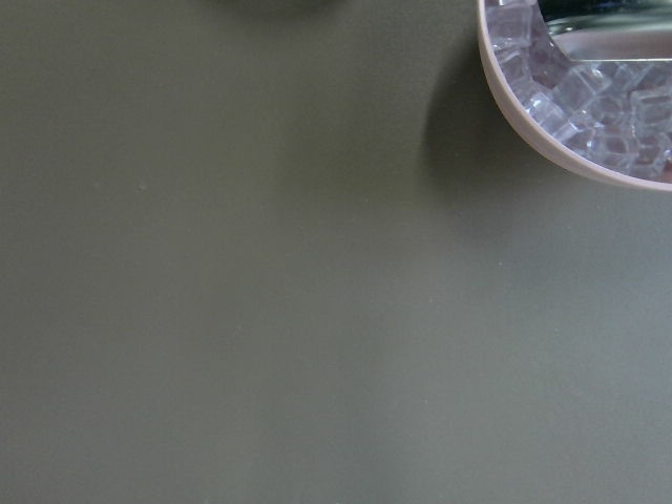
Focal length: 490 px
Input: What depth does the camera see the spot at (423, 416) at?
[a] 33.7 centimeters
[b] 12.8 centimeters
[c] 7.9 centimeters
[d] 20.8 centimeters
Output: [a]
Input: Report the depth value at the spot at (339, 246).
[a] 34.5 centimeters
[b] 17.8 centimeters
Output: [a]
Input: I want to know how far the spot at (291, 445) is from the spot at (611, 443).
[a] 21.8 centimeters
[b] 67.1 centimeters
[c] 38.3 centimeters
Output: [a]
